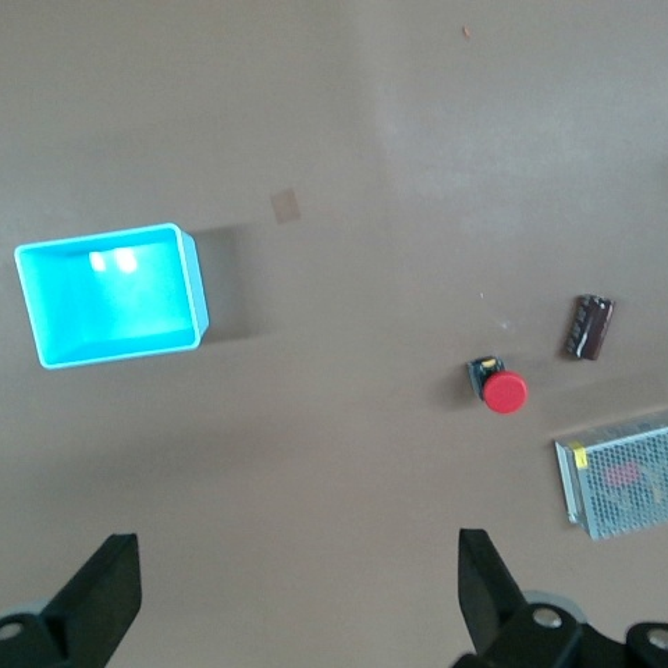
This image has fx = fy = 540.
(1) Is the red button at <505, 390> less than 20 cm away from the gripper tips or not? Write 1 for yes and 0 for no.
Solution: 0
